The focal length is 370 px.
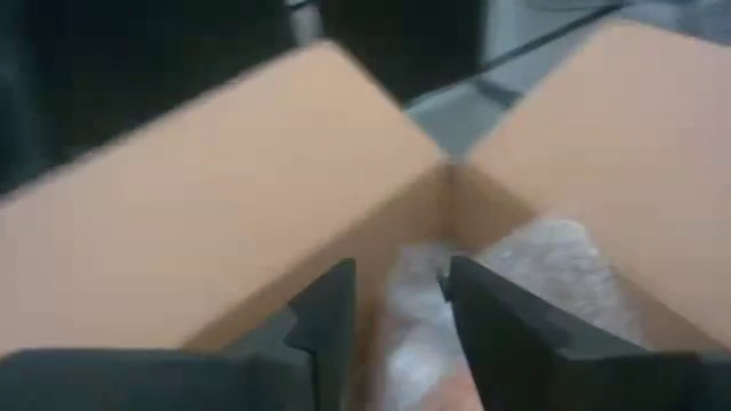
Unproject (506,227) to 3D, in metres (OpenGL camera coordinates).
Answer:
(0.082, -0.012, -0.215)

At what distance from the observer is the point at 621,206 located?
182 millimetres

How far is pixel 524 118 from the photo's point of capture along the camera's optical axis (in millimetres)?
217

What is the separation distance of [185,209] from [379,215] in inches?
4.45

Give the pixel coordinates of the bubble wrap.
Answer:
(537,274)

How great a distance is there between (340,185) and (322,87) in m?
0.077

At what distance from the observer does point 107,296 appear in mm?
190

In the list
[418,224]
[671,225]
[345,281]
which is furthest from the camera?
[418,224]

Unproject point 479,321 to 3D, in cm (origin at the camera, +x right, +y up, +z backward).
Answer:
(2.6, -2.6, -8.4)

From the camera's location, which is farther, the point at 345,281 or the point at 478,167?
the point at 478,167

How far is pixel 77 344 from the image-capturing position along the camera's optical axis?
0.588ft

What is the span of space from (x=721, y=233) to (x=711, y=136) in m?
0.057

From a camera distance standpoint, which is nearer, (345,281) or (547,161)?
(345,281)

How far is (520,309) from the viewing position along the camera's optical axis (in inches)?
2.77

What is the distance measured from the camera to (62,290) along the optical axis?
19.3 cm

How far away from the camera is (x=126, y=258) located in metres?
0.201

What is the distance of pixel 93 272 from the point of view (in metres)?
0.197
